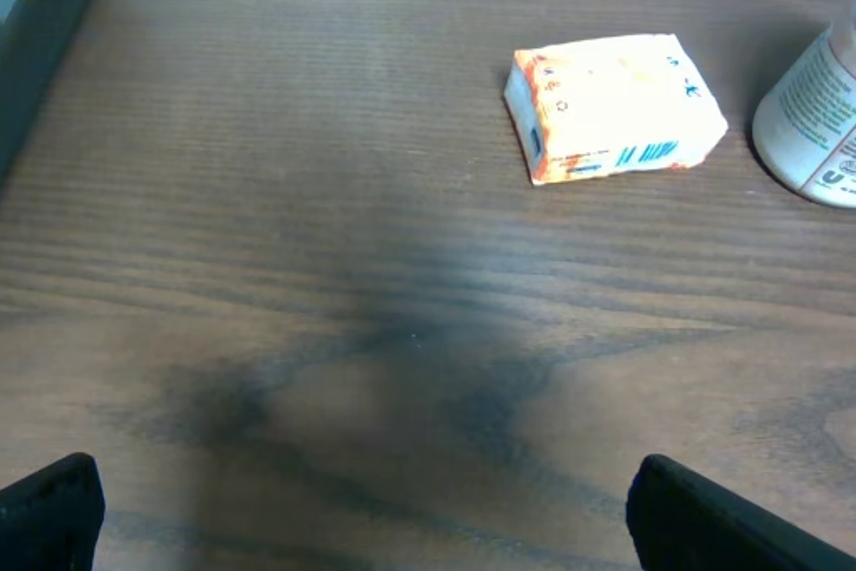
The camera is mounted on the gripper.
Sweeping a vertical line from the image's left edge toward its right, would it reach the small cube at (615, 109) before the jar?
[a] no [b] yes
[b]
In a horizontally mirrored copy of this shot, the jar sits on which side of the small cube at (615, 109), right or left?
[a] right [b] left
[b]
